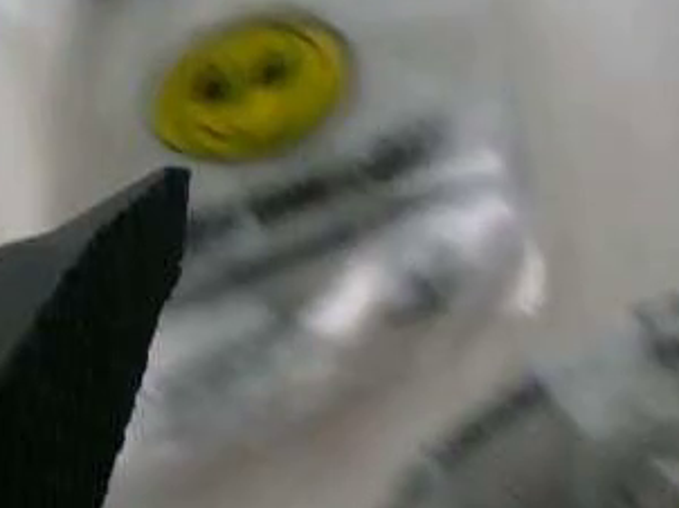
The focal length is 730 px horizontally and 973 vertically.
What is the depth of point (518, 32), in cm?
58.3
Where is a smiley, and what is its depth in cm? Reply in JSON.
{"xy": [259, 82], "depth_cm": 44.6}
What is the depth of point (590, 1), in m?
0.62
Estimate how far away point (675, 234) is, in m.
0.70
